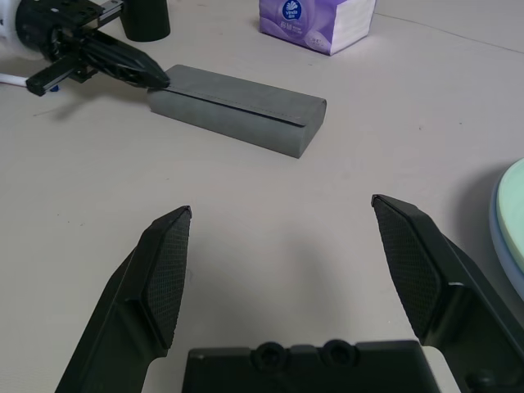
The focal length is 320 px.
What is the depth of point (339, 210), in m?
0.223
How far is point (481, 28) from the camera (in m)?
0.452
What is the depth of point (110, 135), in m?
0.284
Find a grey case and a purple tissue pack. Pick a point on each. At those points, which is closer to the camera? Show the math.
Grey case: at (275, 119), depth: about 25.5 cm
Purple tissue pack: at (324, 26), depth: about 37.2 cm
Depths: 25.5 < 37.2
Closer: grey case
